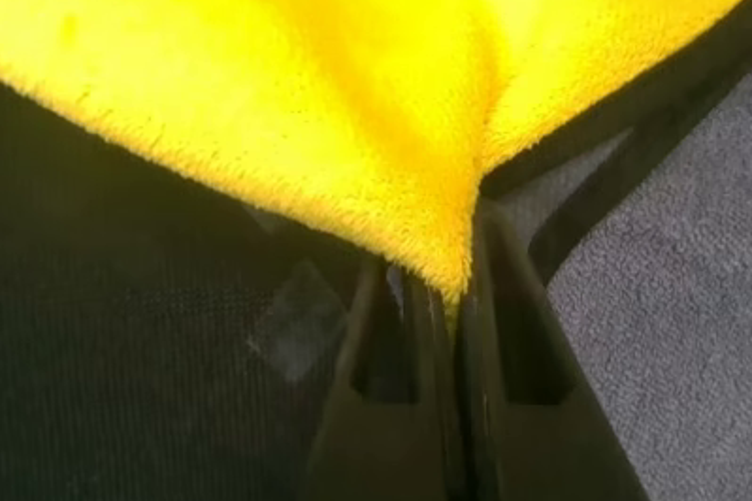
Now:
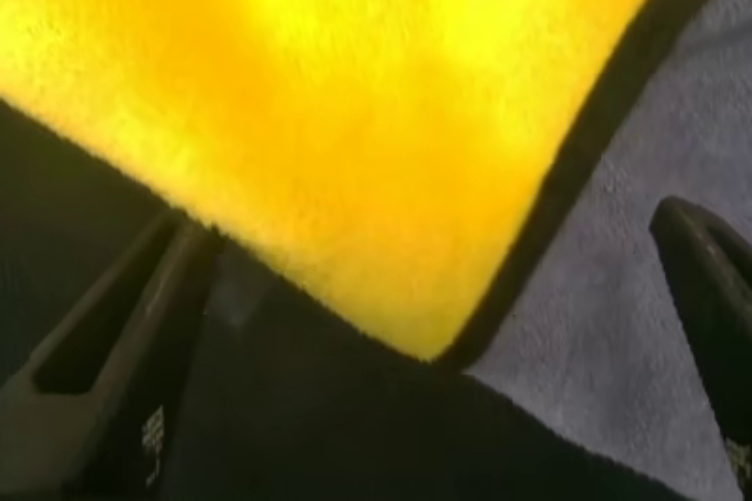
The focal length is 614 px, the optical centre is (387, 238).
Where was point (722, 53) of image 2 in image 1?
out of view
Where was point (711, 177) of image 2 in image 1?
out of view
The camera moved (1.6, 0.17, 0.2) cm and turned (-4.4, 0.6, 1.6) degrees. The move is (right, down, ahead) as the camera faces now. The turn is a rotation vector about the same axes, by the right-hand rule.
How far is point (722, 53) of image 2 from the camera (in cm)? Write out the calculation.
Same point in image 1: out of view, so can't triangulate
Depth ≈ 16.5 cm
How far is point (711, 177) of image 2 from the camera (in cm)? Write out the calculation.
Same point in image 1: out of view, so can't triangulate
Depth ≈ 16.9 cm
